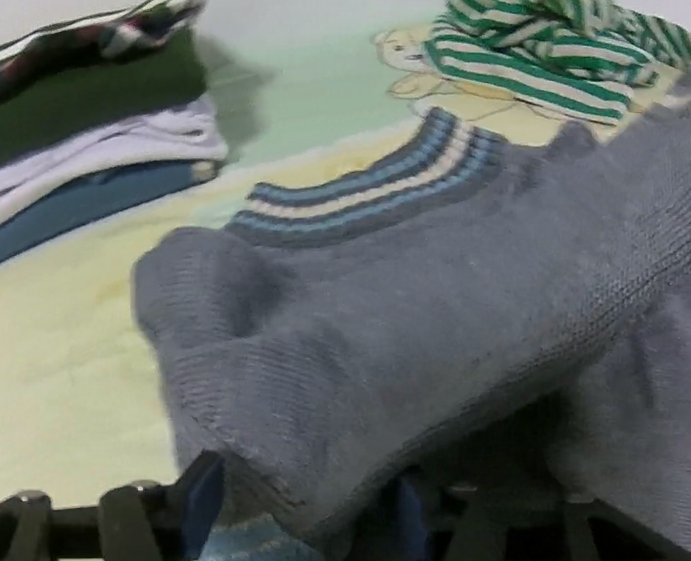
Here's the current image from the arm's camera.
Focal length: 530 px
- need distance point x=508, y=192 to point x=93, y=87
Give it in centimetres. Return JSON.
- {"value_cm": 25.9}
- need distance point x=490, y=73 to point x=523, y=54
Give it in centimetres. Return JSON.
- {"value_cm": 3.9}
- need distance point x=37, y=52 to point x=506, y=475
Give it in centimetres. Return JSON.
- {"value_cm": 34.0}
